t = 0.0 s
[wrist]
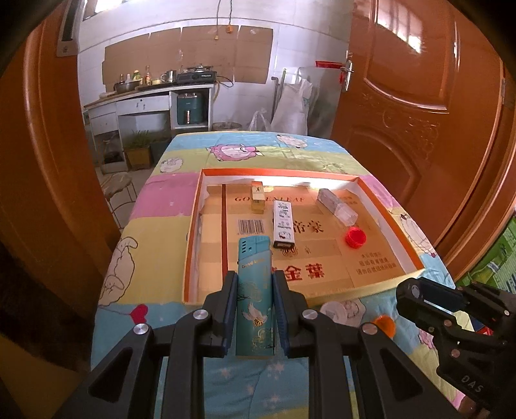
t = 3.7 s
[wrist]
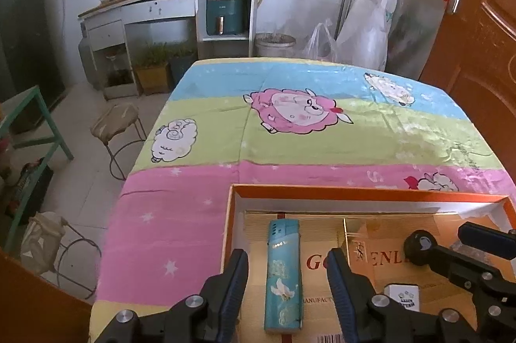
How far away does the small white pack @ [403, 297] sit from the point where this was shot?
14.1 centimetres
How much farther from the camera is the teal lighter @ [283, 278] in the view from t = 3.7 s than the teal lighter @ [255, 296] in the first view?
3.4 centimetres
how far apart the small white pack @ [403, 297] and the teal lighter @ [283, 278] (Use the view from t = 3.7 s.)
8.4 centimetres
